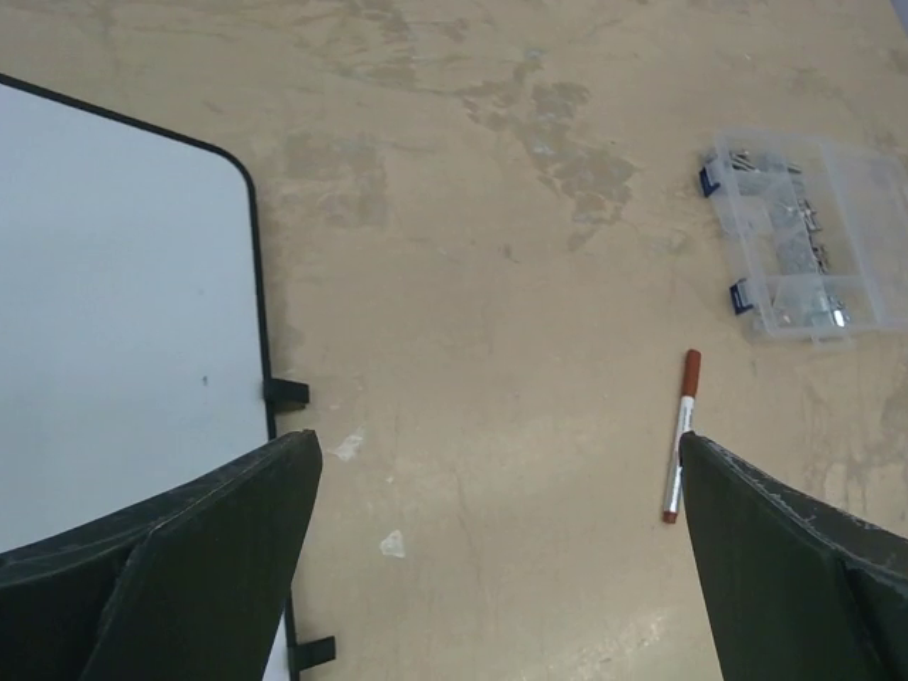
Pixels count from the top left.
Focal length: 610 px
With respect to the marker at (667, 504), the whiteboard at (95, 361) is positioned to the left in the frame.
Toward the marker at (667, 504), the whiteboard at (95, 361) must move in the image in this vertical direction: down.
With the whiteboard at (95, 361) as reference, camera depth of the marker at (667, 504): farther.
